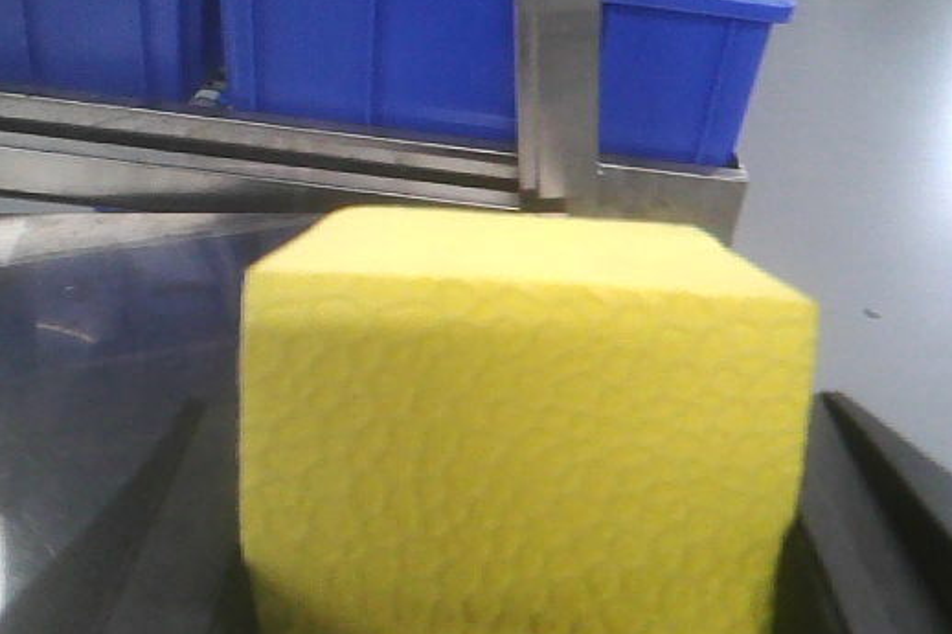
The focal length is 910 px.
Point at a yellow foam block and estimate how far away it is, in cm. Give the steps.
Pixel: (524, 425)
Edge pixels: (241, 444), (802, 444)
Size in pixels = 802 - 241 = 561 px
Real size: about 5.3 cm
Depth = focal length * real size / size in pixels = 910 * 5.3 / 561 = 8.6 cm
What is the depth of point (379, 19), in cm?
71.3
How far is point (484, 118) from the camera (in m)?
0.750
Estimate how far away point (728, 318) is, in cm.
8.3
